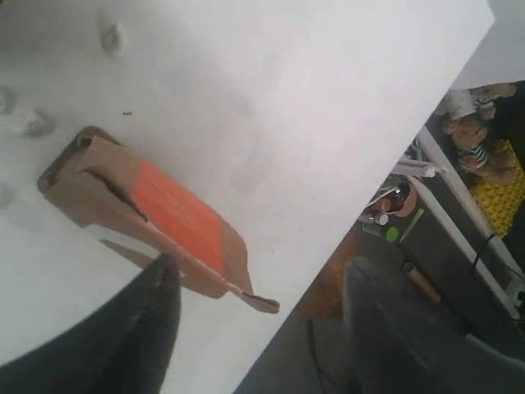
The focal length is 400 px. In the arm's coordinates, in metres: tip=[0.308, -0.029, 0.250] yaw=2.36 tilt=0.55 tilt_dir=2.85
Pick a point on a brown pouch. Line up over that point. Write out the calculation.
Brown pouch: pixel (111, 192)
Where the gripper would land: (169, 225)
Offset right in the picture ≈ -0.026 m
Offset up in the picture ≈ 0.018 m
Picture right, in the arm's axes = (cos(yaw), sin(yaw)) = (cos(2.36), sin(2.36)) = (-0.710, 0.704)
Picture up, in the arm's axes = (-sin(yaw), cos(yaw)) = (-0.704, -0.710)
Move = offset right * picture right + offset up * picture up = -0.026 * (-0.710, 0.704) + 0.018 * (-0.704, -0.710) = (0.006, -0.031) m
Goal = tip + move = (0.308, -0.029) + (0.006, -0.031) = (0.314, -0.060) m
Distance to move = sqrt(0.006^2 + (-0.031)^2) = 0.032 m
Already lined up (within 0.02 m)? 0.032 >= 0.02, so no
